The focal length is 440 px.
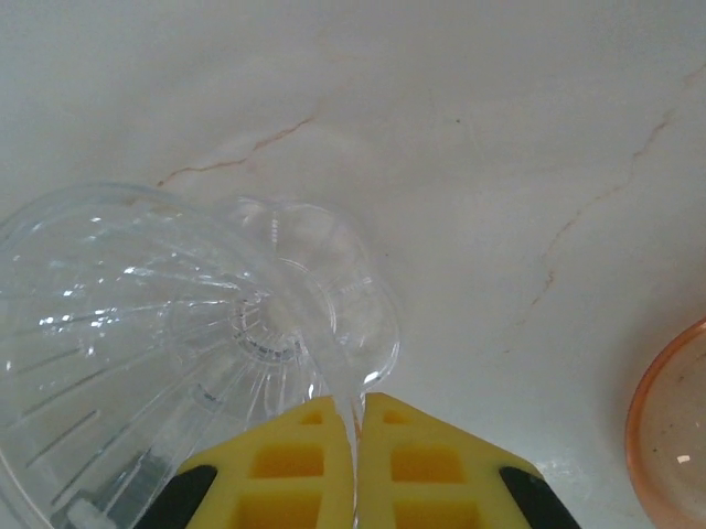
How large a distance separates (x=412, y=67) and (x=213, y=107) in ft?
0.256

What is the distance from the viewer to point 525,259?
16.0cm

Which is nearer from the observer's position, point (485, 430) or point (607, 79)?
point (607, 79)

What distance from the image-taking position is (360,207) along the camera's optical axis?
16.7cm

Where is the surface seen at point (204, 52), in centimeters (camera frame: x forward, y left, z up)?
(16.8, 5.7, 8.3)

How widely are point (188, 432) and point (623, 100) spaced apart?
0.199 m

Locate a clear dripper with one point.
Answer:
[143,320]

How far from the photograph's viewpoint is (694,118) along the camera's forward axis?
146 mm

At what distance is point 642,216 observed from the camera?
15.2cm

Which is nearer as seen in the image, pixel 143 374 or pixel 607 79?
pixel 607 79

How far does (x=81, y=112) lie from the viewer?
0.588 feet

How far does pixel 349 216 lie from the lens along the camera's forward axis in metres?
0.168

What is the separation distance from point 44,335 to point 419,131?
162 millimetres

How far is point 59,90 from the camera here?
179 millimetres

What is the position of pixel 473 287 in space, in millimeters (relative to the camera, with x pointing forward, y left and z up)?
(164, -46, -9)

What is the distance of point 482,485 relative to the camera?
59 mm

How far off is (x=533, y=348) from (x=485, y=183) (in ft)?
0.213
